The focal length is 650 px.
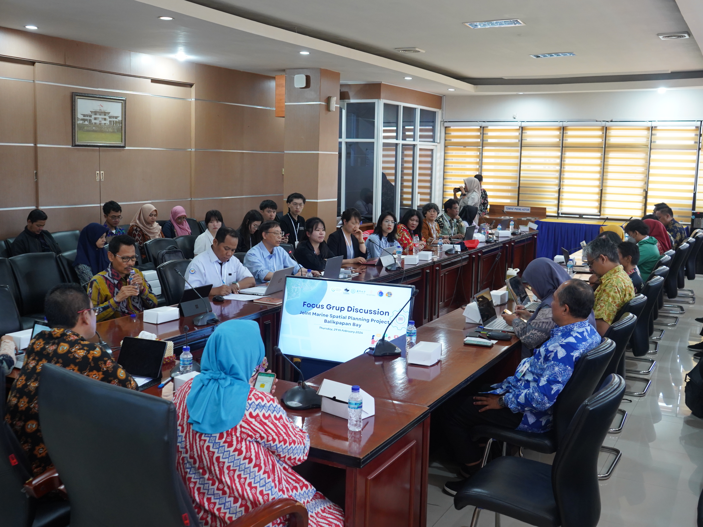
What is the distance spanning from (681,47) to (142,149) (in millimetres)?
6759

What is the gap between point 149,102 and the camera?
8.15m

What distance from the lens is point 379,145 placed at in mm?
11053

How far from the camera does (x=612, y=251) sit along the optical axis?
4.45 m

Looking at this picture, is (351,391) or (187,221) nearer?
(351,391)

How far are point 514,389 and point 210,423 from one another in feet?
5.68

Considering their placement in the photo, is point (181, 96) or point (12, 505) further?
point (181, 96)

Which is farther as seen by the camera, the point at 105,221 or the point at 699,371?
the point at 105,221

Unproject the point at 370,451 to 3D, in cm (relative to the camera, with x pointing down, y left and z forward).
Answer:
(63, -6, 218)

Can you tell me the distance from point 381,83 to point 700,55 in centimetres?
466

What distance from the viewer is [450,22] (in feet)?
22.3

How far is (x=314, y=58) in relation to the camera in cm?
823

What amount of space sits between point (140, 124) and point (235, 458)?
6.92 m

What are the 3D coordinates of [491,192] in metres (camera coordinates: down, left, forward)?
(-1.46, -2.86, 13.28)

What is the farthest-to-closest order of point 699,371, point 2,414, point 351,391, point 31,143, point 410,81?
point 410,81
point 31,143
point 699,371
point 351,391
point 2,414

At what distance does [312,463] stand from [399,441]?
14.2 inches

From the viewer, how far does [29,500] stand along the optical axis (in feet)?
6.97

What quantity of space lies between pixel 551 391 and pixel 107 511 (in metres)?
1.97

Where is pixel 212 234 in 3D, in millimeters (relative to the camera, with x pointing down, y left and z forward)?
(-305, 1463, 6815)

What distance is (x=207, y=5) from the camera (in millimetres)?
6308

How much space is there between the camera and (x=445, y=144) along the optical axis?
13.5 m

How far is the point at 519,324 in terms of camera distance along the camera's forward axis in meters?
3.79

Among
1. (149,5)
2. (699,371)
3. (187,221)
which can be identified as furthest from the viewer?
(187,221)
